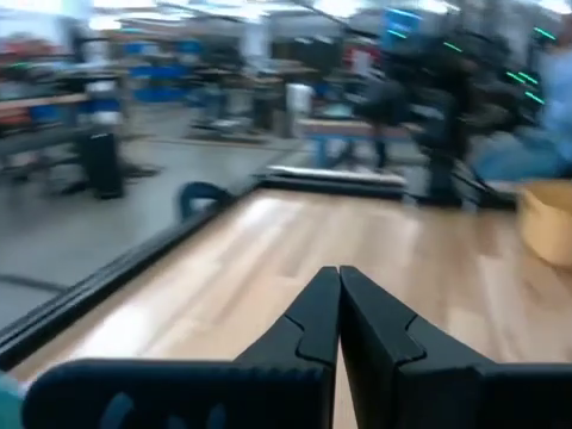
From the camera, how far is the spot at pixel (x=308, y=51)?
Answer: around 5.09 m
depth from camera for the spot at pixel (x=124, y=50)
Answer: around 5.10 m
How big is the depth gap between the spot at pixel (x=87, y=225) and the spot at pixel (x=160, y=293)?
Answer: around 2.50 m
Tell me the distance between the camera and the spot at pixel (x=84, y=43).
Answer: around 4.32 m
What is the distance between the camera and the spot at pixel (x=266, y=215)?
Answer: around 0.68 m
